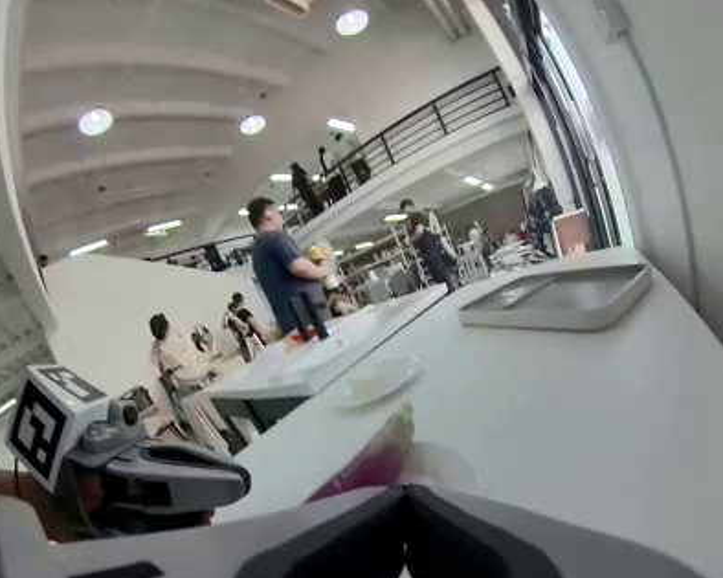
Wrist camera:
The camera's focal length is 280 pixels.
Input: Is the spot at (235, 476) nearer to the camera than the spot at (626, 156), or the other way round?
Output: the spot at (235, 476)
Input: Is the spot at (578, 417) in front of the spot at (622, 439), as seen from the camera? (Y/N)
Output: N
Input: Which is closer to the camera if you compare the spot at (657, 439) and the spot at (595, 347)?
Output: the spot at (657, 439)
